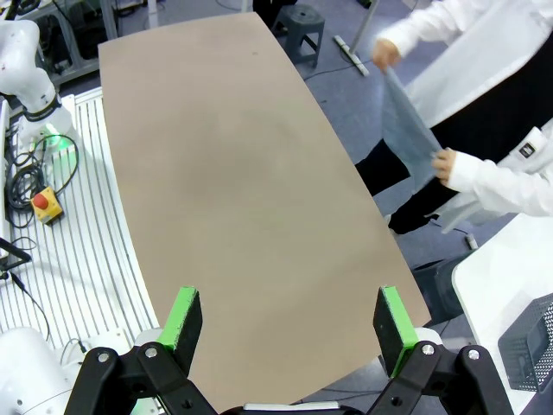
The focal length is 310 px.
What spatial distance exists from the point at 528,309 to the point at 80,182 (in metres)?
1.46

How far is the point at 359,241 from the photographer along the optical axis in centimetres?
74.8

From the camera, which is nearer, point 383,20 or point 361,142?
point 361,142

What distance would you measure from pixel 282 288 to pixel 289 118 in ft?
1.52

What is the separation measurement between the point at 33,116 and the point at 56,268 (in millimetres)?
456

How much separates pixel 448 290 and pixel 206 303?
3.734ft

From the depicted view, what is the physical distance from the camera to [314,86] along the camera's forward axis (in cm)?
215.0

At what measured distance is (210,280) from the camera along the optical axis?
2.125 feet

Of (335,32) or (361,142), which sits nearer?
(361,142)

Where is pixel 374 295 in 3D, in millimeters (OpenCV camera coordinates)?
(229, 193, 704)

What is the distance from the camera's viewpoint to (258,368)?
0.60 meters

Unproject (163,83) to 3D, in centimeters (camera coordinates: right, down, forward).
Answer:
(-33.4, -38.1, 82.0)

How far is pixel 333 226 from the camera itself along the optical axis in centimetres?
75.0

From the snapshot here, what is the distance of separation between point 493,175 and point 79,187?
110.0 centimetres

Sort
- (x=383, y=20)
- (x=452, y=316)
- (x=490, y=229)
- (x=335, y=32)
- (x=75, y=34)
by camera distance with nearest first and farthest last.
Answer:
1. (x=452, y=316)
2. (x=75, y=34)
3. (x=490, y=229)
4. (x=335, y=32)
5. (x=383, y=20)

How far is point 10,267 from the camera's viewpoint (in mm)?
659

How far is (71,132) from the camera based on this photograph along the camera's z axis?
84.9 cm

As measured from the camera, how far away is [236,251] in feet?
2.24

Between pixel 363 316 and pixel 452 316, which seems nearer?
pixel 363 316

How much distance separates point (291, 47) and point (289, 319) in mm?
1920

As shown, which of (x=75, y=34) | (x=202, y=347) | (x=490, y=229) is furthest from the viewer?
(x=490, y=229)

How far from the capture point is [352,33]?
2535mm

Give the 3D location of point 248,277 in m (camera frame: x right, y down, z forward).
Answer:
(-0.064, 0.139, 0.666)
